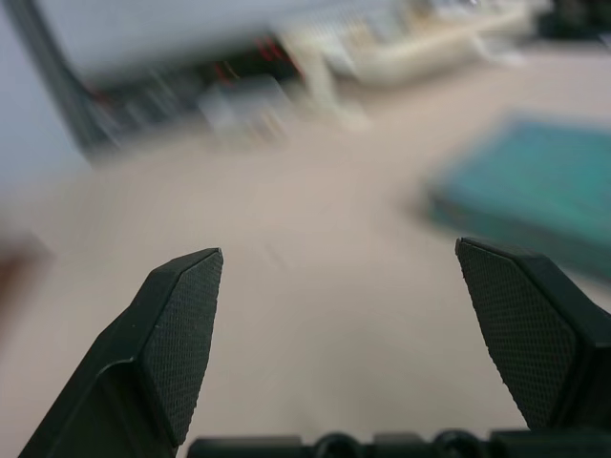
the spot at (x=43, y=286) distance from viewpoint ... 10.9 inches
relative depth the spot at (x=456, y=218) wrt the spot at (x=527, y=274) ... 7.4 inches
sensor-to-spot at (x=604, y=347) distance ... 2.3 inches
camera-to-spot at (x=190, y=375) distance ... 3.1 inches
